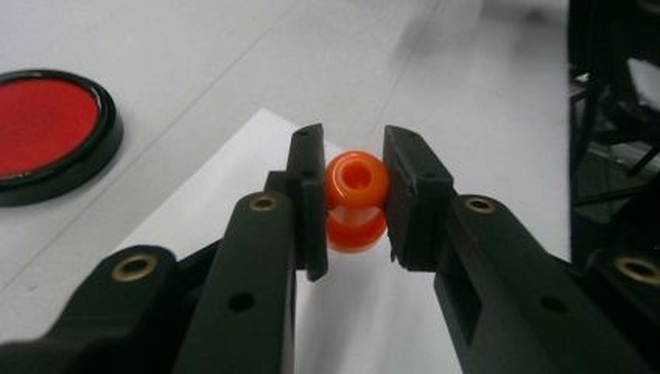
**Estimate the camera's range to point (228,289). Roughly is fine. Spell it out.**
five centimetres

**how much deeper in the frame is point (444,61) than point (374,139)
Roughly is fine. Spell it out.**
five centimetres

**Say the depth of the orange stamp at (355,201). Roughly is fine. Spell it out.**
ten centimetres

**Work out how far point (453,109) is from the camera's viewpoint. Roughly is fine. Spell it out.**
twenty centimetres

